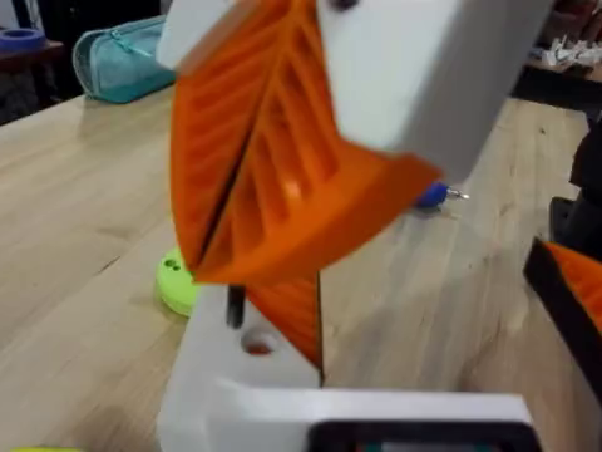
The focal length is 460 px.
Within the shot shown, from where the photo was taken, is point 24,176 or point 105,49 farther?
point 105,49

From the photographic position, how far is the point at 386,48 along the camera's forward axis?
0.298 ft

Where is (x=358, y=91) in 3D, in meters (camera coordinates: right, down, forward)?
(0.012, -0.028, 0.095)

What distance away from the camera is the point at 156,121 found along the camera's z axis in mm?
682

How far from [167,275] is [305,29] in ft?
0.991

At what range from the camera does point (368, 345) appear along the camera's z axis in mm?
360

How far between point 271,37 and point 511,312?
0.358m

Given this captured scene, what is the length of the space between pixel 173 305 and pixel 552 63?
125.7cm

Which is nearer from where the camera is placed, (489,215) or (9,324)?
(9,324)

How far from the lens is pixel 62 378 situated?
1.055ft

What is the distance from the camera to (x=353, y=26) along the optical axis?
98 mm

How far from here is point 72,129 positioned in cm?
64.1

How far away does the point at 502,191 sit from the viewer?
0.581 metres

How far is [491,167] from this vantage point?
0.633 metres

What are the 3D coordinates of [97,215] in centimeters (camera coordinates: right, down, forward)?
(-21.1, -1.1, 48.2)

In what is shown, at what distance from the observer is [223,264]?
12.9 cm

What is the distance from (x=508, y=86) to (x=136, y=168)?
527 mm

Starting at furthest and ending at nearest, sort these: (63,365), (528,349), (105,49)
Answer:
(105,49)
(528,349)
(63,365)

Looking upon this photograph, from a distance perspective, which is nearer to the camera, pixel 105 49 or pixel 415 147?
pixel 415 147

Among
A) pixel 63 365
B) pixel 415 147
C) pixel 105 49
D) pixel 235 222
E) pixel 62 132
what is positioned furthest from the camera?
pixel 105 49

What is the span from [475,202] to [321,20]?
494 millimetres

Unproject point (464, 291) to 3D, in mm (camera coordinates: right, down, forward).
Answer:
(152, 61, 418)

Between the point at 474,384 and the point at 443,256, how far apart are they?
153 mm
